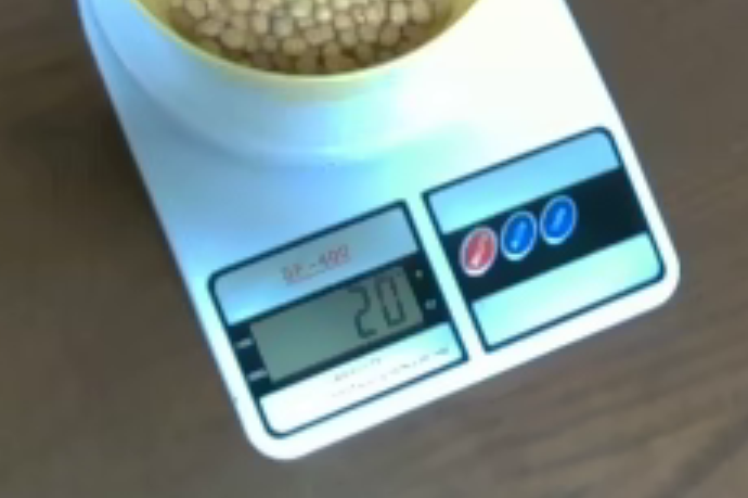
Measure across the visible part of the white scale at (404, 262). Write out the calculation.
Real size ≈ 15.2 cm
Edges: (152, 206), (581, 34)
Size in the image = √((581 − 152)² + (206 − 34)²) = 462 px
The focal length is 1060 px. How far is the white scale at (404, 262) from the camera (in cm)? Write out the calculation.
Distance from the camera = focal length × real size ÷ size in the image = 1060 × 15.2 ÷ 462 = 34.9 cm
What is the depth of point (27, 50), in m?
0.356
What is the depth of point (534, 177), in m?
0.345
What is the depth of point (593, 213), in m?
0.347
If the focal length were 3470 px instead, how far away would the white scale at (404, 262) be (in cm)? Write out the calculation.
Distance from the camera = focal length × real size ÷ size in the image = 3470 × 15.2 ÷ 462 = 114.2 cm
